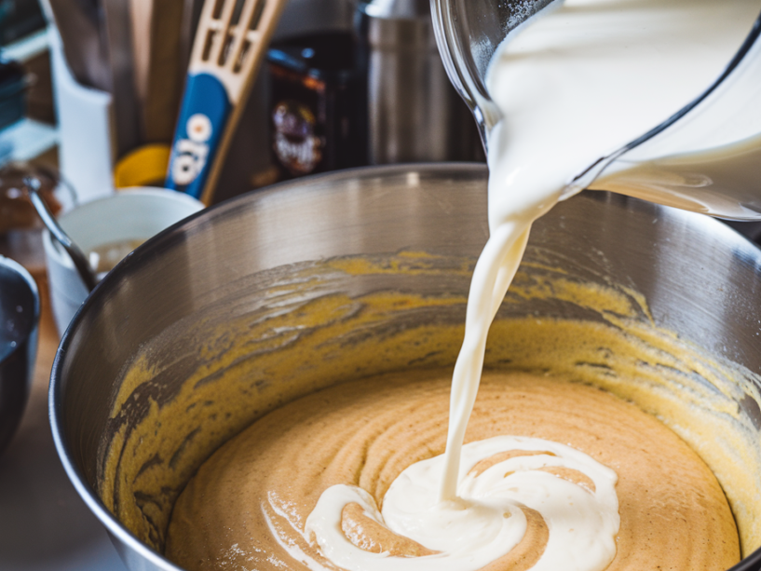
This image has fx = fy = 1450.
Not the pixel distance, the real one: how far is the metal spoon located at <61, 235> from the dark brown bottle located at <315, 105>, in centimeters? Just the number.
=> 18.0
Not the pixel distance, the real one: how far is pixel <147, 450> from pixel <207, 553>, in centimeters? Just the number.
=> 5.3
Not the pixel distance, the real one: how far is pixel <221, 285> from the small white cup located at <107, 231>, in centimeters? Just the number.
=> 10.3
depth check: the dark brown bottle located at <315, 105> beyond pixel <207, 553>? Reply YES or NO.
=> YES
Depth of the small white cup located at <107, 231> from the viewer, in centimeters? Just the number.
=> 70.5
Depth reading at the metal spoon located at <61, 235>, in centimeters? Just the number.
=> 62.3
